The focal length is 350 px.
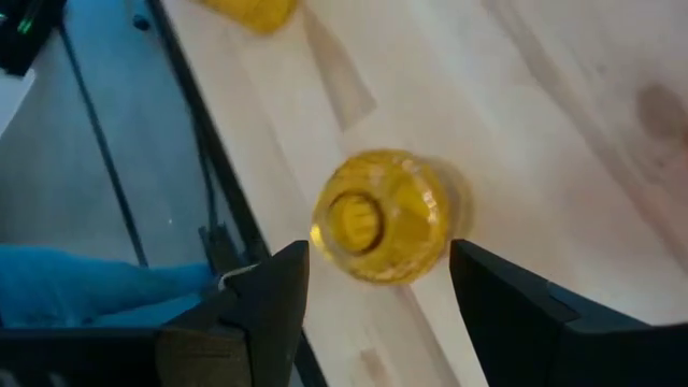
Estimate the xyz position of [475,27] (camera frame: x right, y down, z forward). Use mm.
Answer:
(72, -97, 201)

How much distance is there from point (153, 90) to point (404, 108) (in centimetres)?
151.4

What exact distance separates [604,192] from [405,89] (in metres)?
0.124

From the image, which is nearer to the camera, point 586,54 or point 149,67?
point 586,54

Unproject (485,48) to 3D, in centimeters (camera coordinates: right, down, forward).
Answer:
(7.7, -8.3, 19.9)

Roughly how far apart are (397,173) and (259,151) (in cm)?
17.5

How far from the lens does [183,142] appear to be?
1.339 meters

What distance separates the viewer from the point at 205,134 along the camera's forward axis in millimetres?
311

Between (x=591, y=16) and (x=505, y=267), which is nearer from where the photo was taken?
(x=505, y=267)

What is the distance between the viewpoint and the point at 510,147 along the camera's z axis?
0.194m

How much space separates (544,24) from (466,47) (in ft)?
0.134

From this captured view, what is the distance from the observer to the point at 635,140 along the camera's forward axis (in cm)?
16.7

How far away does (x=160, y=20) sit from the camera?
34.1 cm

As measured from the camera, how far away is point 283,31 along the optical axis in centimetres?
26.8

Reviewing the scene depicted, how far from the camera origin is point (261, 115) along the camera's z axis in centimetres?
28.0

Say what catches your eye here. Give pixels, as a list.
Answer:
- upright ribbed amber glass vase (382, 216)

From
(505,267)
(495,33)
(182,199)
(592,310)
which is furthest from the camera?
(182,199)

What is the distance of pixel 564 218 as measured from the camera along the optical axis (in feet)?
0.599
